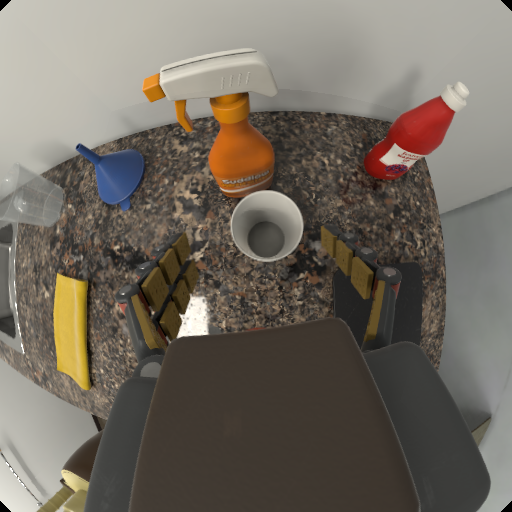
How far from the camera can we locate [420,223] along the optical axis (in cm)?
30.4

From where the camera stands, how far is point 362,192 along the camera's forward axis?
31.2 centimetres

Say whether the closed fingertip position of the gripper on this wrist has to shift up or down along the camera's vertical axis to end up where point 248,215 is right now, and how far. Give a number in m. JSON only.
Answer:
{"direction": "up", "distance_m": 0.045}

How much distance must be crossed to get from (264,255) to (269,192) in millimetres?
112

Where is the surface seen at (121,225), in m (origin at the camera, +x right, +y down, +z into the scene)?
(-0.238, -0.054, 0.324)

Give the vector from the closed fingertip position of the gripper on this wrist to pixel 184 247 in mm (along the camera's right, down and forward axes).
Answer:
(-57, -2, -7)

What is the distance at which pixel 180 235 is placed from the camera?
160 millimetres

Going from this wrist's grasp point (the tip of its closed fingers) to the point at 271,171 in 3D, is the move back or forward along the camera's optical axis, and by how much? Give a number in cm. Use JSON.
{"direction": "forward", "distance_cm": 9.6}

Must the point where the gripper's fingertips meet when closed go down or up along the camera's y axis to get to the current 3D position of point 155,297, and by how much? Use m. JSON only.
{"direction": "down", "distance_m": 0.028}

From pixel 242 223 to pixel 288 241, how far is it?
2.52 inches

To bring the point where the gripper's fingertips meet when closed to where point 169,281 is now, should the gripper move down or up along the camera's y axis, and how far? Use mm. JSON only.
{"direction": "down", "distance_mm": 21}

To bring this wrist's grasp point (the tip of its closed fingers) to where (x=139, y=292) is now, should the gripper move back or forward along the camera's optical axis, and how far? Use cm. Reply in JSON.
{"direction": "back", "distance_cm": 7.0}

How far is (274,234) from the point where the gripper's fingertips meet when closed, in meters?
0.144

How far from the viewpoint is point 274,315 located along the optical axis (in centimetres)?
30.3

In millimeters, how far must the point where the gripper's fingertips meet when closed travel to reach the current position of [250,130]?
121

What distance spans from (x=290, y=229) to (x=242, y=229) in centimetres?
6.0

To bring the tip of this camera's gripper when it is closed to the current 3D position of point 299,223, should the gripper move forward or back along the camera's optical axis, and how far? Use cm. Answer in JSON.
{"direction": "forward", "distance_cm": 5.0}

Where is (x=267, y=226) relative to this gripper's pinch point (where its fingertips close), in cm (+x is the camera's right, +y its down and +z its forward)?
(1.6, -3.8, 14.1)

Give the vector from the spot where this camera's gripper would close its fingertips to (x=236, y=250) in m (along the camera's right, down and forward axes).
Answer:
(-0.029, -0.003, 0.144)

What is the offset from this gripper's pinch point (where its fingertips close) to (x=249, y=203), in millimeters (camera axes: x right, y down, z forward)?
(-8, -53, 63)
